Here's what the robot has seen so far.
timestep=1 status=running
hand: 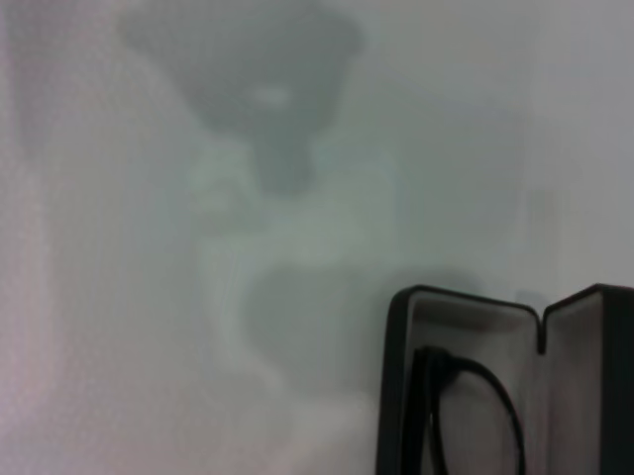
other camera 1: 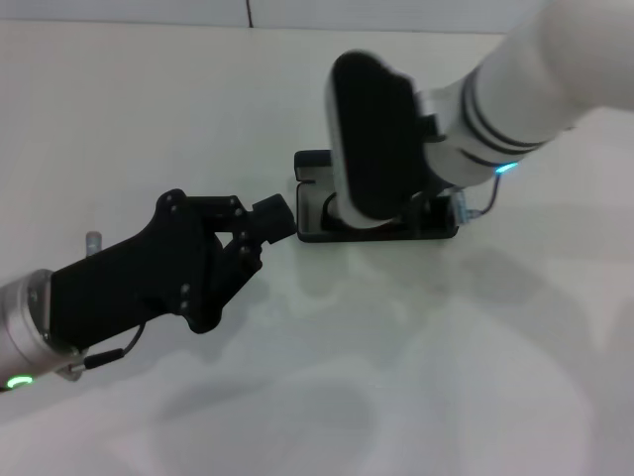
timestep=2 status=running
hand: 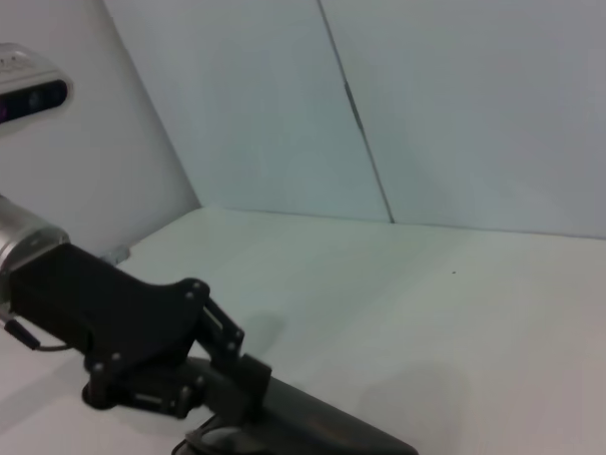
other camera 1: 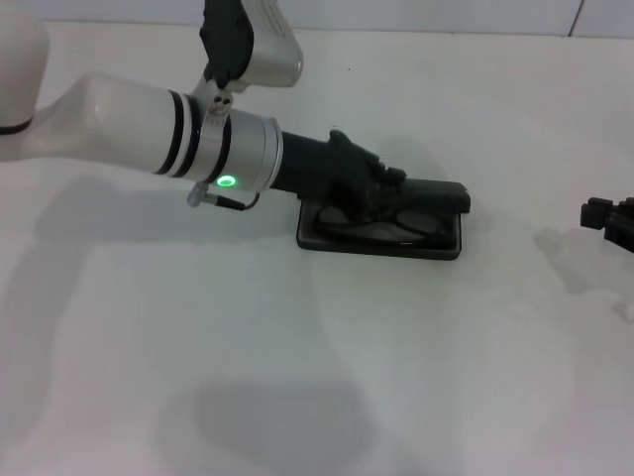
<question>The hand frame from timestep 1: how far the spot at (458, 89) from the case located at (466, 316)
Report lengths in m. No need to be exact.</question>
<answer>0.12</answer>
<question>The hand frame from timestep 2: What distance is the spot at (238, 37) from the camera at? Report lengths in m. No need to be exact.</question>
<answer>0.66</answer>
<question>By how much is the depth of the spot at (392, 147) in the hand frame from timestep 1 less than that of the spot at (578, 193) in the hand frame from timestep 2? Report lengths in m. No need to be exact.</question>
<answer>0.20</answer>
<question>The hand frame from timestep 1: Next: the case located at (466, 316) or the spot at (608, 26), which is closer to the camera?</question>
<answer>case located at (466, 316)</answer>
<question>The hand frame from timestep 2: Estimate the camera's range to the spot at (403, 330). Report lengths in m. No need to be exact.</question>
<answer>0.47</answer>
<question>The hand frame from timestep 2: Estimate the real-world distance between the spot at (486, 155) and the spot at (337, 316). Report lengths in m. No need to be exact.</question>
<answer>0.19</answer>
